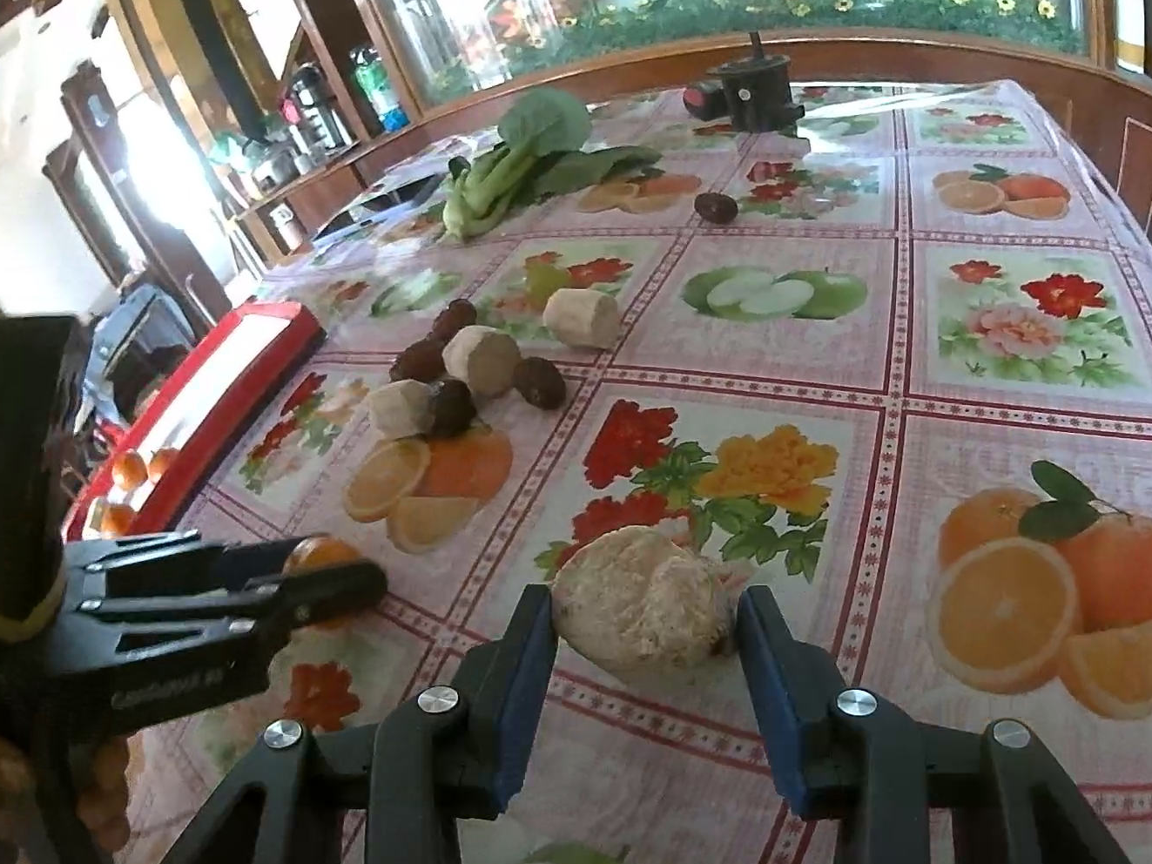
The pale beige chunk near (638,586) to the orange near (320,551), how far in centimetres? 13.1 cm
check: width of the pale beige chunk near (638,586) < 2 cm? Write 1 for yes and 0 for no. 0
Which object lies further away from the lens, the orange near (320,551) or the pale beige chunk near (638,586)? The orange
